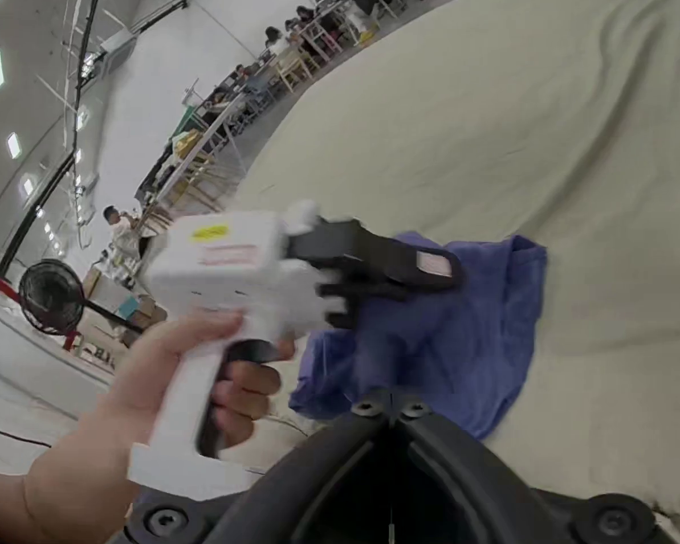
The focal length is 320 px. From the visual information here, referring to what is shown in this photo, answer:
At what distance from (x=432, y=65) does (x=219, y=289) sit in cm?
76.1

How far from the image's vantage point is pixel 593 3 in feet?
1.174

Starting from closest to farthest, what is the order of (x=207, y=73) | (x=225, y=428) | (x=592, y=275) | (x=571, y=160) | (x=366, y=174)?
(x=225, y=428), (x=592, y=275), (x=571, y=160), (x=366, y=174), (x=207, y=73)

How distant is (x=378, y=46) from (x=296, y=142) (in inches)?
23.75

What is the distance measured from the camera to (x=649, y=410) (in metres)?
0.140

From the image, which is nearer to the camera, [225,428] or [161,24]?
[225,428]

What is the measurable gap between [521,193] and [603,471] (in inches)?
11.37

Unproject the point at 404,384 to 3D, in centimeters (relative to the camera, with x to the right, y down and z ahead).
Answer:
(5.9, 10.7, 29.3)

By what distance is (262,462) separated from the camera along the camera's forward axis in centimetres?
38.0

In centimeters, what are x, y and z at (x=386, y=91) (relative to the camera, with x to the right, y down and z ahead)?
(11.1, -47.6, 76.1)

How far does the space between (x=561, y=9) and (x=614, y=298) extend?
0.674m

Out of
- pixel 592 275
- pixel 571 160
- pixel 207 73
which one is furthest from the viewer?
pixel 207 73

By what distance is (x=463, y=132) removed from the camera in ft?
1.462

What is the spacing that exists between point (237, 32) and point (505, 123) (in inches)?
362.79

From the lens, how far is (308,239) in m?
0.207

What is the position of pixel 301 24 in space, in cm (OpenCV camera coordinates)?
(-86.5, -446.2, 476.3)

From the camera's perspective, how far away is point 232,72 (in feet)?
25.693

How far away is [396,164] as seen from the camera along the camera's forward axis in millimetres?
529

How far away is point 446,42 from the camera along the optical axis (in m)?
0.703

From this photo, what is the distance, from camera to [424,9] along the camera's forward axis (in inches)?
123.22

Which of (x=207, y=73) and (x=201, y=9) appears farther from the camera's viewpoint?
(x=207, y=73)

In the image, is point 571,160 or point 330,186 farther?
point 330,186

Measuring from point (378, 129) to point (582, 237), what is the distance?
0.518 m
